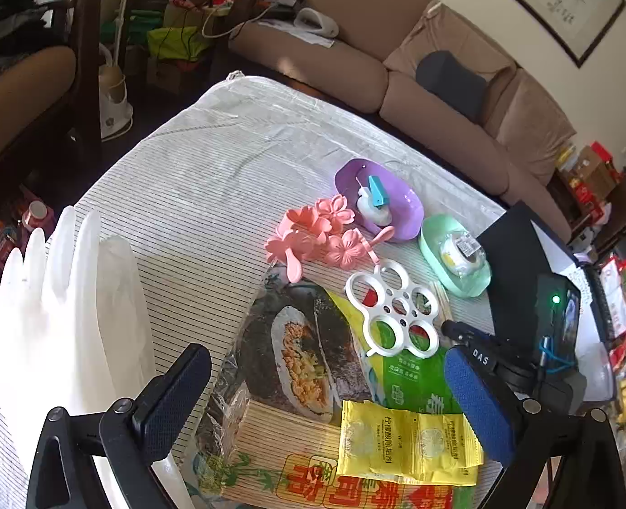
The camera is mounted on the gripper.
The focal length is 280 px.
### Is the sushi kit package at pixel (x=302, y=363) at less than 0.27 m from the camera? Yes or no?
yes

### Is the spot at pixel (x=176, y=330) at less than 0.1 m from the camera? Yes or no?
no

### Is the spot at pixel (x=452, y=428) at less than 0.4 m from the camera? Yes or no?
yes

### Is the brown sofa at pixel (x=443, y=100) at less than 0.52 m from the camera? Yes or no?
no

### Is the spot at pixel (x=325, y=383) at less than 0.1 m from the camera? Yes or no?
no

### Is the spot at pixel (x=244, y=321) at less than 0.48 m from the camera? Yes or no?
yes

